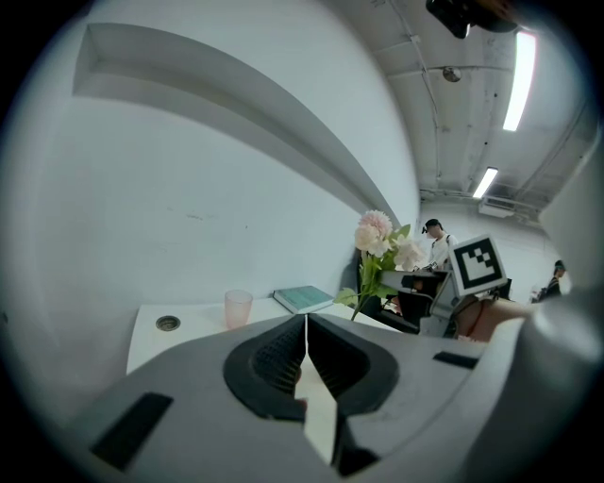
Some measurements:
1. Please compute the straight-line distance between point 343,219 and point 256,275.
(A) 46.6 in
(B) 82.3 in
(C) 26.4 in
(C)
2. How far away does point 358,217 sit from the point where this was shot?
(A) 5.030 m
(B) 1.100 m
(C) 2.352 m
(B)
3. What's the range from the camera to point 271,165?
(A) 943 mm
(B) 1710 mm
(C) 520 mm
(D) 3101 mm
(C)
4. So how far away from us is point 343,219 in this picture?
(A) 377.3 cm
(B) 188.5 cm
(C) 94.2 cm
(C)
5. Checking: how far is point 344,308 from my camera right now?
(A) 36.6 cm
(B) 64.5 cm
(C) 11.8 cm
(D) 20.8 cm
(B)
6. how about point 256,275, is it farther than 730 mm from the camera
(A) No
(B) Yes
(A)
